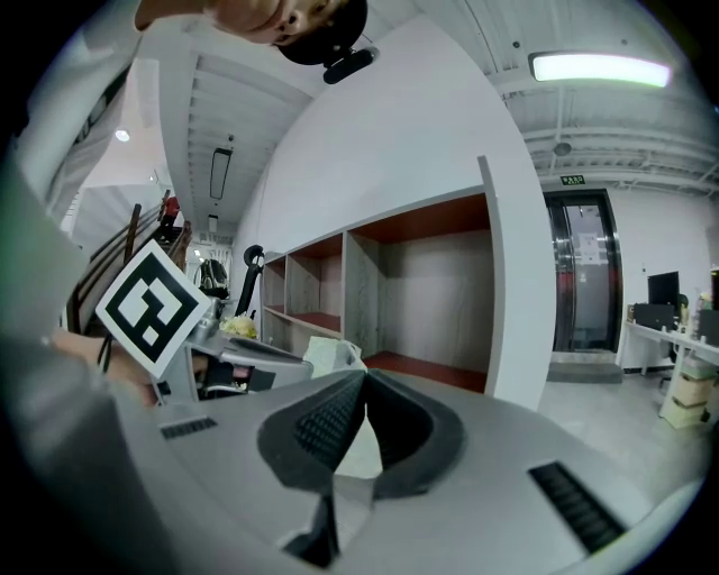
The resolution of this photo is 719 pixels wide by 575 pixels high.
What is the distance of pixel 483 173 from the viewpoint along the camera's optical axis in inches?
6.12

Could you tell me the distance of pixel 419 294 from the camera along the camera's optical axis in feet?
1.15

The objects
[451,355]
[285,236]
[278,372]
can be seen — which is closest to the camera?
[278,372]

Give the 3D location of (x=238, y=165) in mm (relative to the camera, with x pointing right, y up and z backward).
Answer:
(-1798, 1741, -1813)

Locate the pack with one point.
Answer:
(325, 355)

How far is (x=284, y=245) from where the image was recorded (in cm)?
90.8

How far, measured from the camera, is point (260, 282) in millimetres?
1230

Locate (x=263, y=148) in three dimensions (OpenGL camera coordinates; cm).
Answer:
(-126.5, 173.9, -161.3)

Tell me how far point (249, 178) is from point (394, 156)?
290.0 centimetres

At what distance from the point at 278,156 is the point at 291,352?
1856 mm

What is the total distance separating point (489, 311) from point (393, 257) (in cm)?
23.5

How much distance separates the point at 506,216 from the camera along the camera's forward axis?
0.768ft

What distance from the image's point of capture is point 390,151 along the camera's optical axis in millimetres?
416

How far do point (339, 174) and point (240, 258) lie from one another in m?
2.58

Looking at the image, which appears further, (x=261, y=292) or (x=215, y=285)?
(x=215, y=285)

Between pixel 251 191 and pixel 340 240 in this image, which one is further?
pixel 251 191

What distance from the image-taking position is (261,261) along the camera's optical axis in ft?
3.79

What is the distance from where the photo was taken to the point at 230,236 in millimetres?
4348
